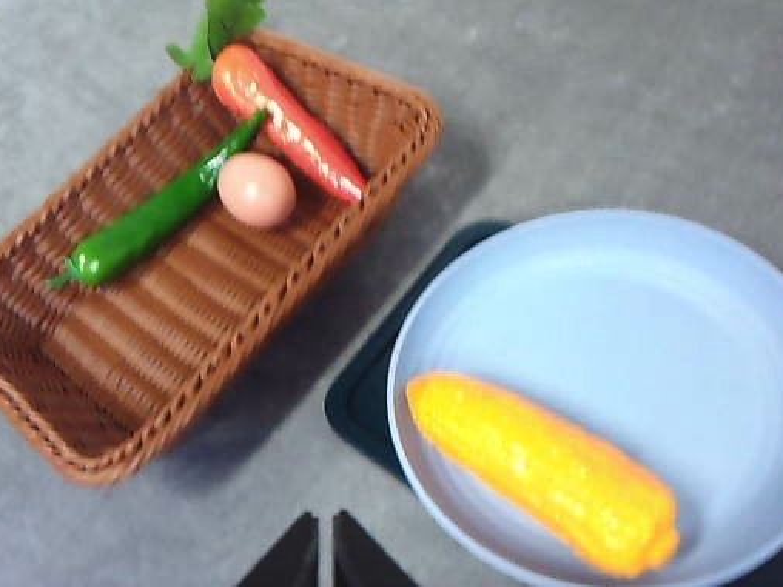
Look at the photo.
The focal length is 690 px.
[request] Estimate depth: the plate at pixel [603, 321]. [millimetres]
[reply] 372
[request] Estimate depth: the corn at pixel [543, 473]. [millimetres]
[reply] 301
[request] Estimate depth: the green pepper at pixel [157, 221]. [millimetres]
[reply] 450
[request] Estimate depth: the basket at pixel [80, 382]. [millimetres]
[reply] 436
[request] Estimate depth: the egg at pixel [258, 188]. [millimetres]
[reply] 422
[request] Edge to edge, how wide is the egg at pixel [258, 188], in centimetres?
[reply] 5.0
